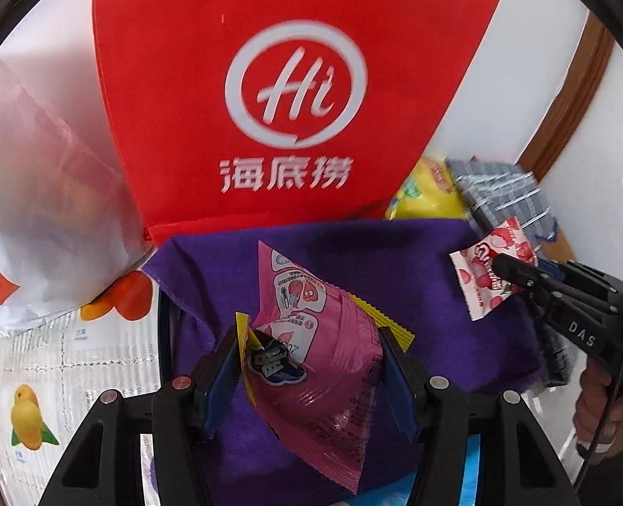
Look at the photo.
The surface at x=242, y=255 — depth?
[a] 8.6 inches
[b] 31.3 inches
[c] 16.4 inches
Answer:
[a]
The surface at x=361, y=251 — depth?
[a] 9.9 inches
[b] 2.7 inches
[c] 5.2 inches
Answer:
[a]
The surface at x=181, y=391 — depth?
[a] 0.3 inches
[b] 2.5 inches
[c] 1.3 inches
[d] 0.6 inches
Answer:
[b]
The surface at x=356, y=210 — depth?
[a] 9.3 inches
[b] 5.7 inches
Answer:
[a]
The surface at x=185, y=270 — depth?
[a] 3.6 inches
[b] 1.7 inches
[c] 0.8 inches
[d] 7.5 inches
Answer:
[d]
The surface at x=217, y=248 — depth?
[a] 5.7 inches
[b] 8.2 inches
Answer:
[b]
